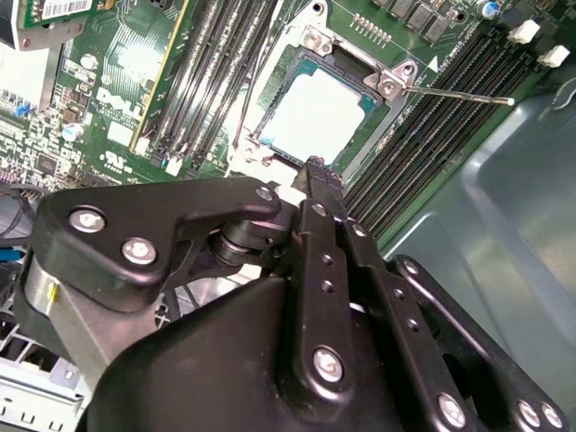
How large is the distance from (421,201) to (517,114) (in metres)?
0.071

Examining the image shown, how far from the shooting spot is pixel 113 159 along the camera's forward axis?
0.229 meters

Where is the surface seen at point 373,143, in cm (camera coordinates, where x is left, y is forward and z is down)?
(-4.9, 21.3, -4.2)

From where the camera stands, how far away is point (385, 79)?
18.9 cm

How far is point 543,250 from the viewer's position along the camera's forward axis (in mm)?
153

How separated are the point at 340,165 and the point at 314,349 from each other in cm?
17.0

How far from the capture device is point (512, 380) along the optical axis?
0.087 m

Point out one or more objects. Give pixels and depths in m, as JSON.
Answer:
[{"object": "cpu", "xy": [322, 114], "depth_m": 0.199}]

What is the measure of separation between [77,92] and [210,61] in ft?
0.262

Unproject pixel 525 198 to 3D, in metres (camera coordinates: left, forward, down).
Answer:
(-0.113, 0.174, -0.008)

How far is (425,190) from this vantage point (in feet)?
0.755

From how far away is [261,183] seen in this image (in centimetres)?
11.9

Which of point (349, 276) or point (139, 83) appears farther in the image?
point (139, 83)

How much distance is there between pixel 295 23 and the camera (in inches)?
7.07

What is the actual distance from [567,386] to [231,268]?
11.8cm

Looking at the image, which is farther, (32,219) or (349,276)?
(32,219)

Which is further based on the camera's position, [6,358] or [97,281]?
[6,358]

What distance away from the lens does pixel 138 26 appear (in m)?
0.184
